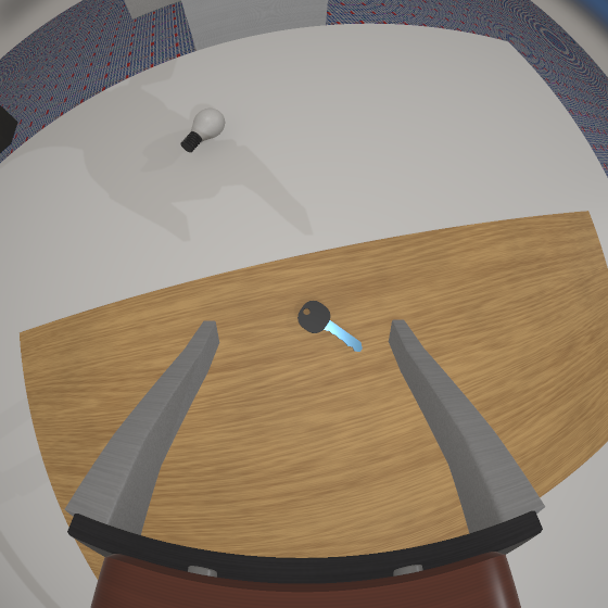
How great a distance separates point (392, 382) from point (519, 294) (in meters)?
0.122

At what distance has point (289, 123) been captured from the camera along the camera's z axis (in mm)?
197

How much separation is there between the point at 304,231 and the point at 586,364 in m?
0.273

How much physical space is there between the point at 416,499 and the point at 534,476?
0.114 metres

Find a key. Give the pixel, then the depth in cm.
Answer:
(324, 323), 17.2 cm

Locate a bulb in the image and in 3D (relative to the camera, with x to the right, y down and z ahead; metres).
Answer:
(203,128), at (-0.071, -0.125, 0.175)

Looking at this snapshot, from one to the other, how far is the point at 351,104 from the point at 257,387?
0.742ft

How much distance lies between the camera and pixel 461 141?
0.655 feet

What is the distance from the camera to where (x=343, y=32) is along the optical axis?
8.71 inches

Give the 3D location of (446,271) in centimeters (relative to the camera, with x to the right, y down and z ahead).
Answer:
(9.6, -2.2, 18.2)

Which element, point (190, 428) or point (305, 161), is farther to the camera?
point (305, 161)

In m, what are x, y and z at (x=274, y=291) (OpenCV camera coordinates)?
(-0.018, -0.008, 0.177)

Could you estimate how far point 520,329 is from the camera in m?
0.177

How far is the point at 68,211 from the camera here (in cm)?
18.5

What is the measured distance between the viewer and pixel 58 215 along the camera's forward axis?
7.26 inches

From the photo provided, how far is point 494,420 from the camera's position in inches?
6.57

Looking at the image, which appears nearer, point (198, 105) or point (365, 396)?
point (365, 396)

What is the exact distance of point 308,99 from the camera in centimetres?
20.2

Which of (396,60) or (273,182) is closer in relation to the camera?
(273,182)
